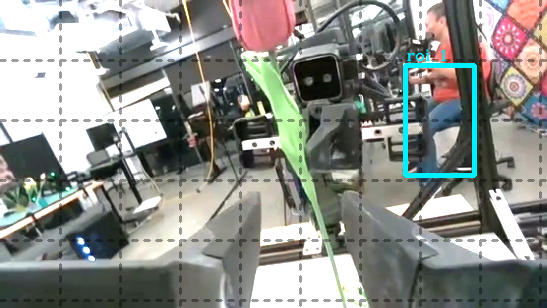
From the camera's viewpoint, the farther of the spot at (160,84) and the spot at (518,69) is the spot at (160,84).
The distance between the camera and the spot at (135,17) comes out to 405 cm.
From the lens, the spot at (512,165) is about 226 cm away.
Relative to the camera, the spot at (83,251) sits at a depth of 297 cm.
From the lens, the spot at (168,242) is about 310 cm away.
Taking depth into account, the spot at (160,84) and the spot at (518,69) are 506 cm apart.
